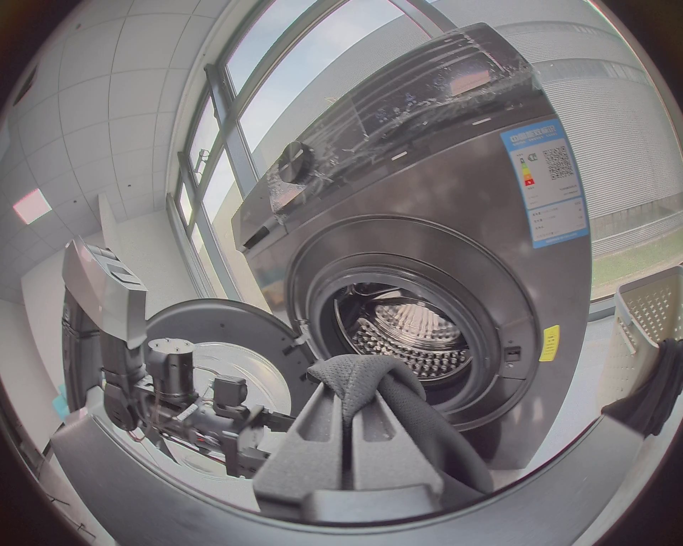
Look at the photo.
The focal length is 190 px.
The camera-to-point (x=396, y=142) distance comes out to 0.158 m.
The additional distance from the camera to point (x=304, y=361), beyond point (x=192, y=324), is 0.102 m.
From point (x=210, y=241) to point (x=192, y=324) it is 2.543 m.
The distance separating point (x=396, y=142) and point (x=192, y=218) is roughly 3.432 m.
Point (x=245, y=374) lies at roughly 0.304 m from the camera.
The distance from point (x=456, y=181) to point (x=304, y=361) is 0.425 m.
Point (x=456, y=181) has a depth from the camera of 0.147 m.
